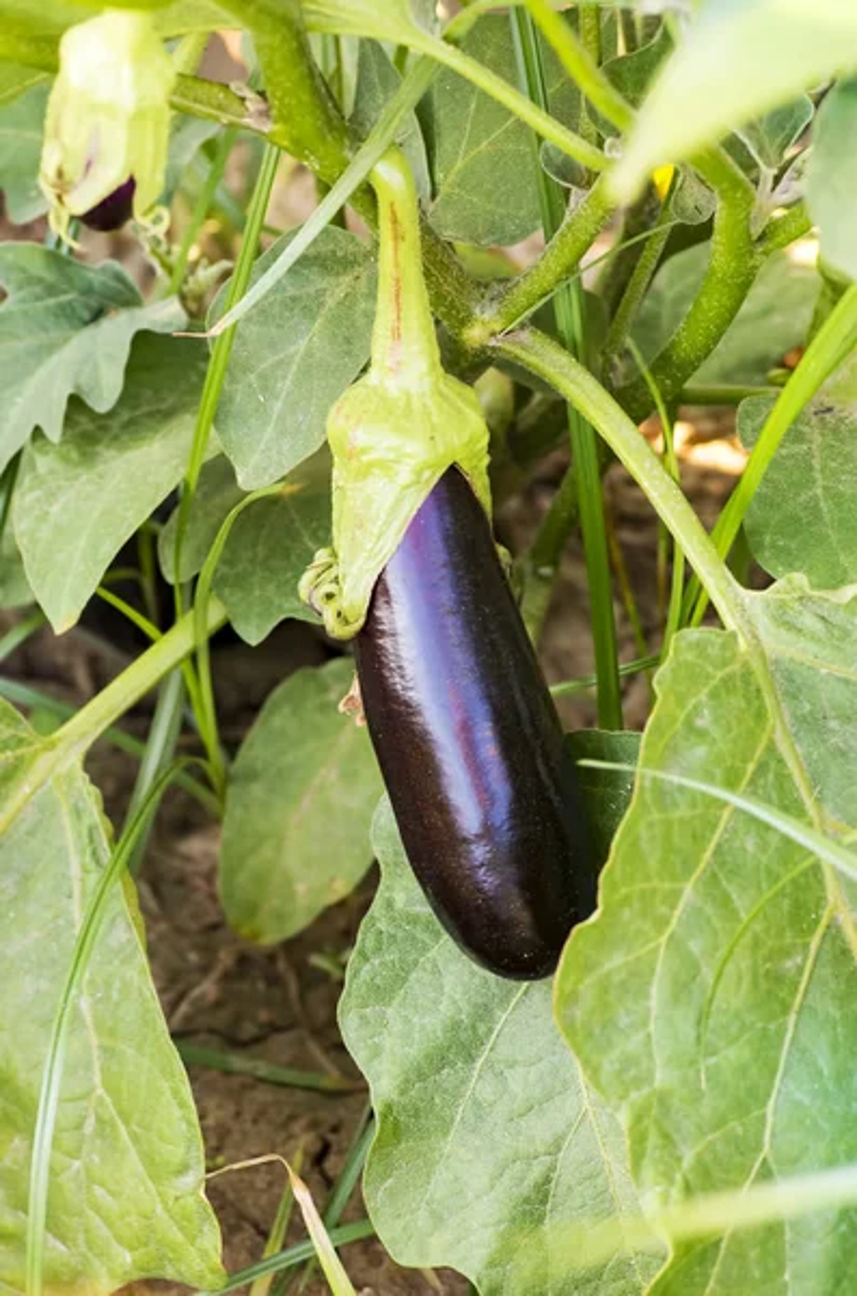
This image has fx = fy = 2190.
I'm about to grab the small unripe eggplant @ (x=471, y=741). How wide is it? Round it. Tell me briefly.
It's about 5 cm across.

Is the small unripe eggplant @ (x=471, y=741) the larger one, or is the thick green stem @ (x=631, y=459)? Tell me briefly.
bigger is the small unripe eggplant

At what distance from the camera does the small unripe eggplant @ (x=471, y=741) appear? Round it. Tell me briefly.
Depth: 60 cm.

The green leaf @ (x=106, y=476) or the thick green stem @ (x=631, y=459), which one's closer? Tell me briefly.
Looks like the thick green stem.

